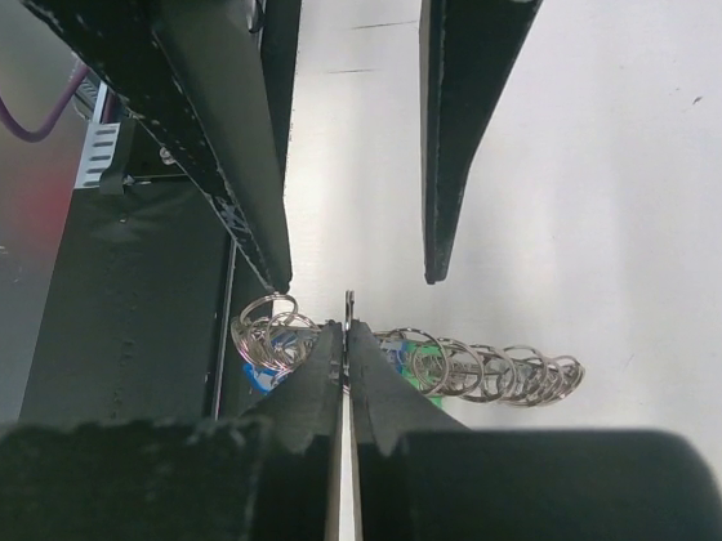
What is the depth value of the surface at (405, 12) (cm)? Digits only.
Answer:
38.4
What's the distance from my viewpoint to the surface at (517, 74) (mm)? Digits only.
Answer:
351
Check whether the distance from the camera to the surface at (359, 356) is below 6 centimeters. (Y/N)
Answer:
N
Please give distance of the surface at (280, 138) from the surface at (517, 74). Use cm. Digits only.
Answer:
17.3
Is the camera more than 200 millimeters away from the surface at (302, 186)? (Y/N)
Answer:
Y
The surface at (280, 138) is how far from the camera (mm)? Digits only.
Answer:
366
